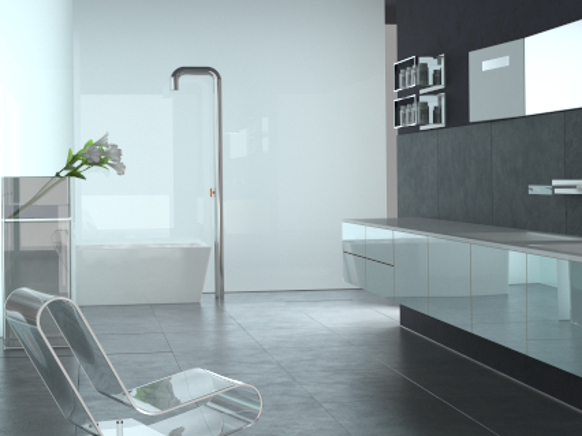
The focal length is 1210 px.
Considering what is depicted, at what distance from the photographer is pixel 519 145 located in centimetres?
842

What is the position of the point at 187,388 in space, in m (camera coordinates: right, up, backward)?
(-0.57, -0.95, -6.76)

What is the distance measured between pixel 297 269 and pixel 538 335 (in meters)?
9.54

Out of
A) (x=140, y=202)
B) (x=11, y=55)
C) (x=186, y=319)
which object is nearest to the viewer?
(x=11, y=55)

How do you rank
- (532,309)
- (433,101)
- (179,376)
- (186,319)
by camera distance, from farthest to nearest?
(186,319) → (433,101) → (179,376) → (532,309)

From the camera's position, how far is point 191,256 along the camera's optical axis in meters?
14.2

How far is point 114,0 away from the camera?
49.6 feet

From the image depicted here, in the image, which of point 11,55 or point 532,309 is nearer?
point 532,309

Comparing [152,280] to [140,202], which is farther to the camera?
[140,202]

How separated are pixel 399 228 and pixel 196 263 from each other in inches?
224

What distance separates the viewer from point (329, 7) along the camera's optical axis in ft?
51.1

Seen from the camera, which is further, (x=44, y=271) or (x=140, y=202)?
(x=140, y=202)

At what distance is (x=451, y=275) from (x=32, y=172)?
16.6 feet

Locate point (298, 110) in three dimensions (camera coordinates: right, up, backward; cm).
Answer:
(10, 139, -1554)

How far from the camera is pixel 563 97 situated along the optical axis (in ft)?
24.9

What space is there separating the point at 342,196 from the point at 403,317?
163 inches

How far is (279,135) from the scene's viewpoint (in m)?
15.5

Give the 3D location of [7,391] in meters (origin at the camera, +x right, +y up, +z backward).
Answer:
(-1.97, -1.20, -8.44)

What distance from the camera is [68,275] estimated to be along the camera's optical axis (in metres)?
10.6

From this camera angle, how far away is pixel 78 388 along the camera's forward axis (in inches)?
335

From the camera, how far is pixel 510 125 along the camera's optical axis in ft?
28.2

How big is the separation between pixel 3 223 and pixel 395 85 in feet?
12.0

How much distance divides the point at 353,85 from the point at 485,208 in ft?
22.0
